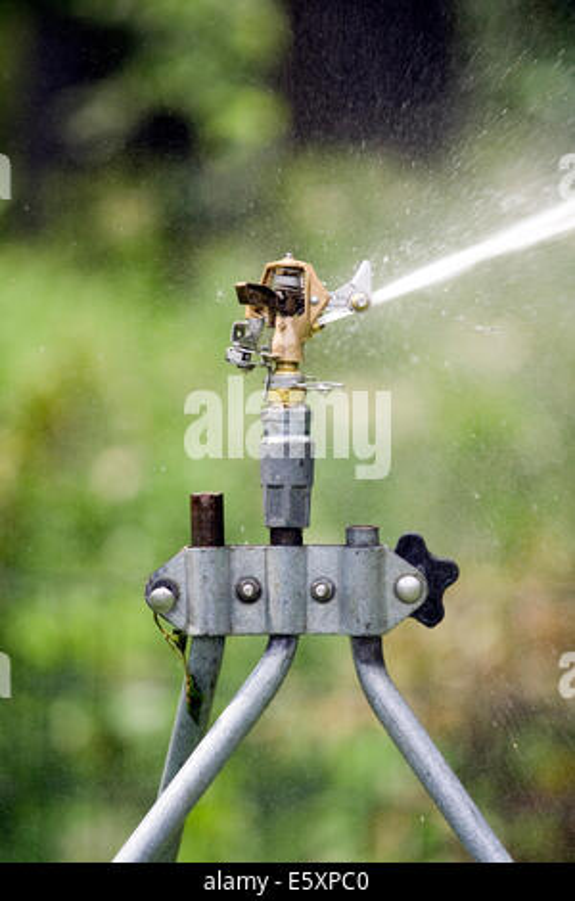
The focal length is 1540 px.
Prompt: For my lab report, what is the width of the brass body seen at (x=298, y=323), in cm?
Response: roughly 4.7cm

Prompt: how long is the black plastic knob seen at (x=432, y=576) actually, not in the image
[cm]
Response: roughly 5.8cm

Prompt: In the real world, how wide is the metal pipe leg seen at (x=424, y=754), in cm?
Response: roughly 1.9cm

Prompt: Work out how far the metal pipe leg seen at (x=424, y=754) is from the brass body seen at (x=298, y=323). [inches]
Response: roughly 11.1in

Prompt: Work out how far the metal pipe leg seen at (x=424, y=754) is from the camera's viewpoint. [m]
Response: roughly 0.940m

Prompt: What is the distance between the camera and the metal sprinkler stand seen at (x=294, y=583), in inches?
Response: roughly 38.2in

